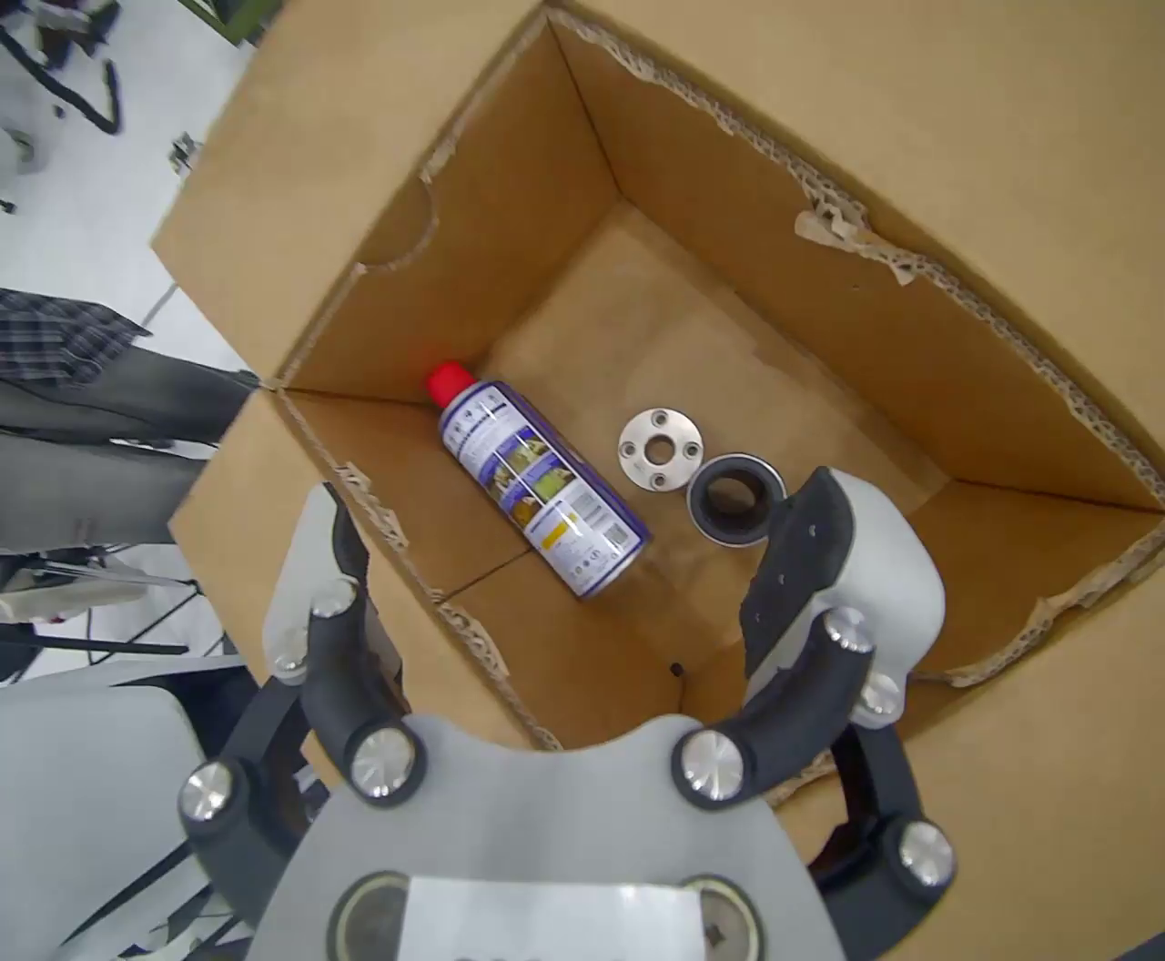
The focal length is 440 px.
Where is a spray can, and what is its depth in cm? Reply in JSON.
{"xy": [537, 485], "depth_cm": 28.2}
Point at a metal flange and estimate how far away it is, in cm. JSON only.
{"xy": [660, 450], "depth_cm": 30.3}
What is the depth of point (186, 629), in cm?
129.6
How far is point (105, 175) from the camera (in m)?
1.483
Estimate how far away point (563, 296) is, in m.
0.335
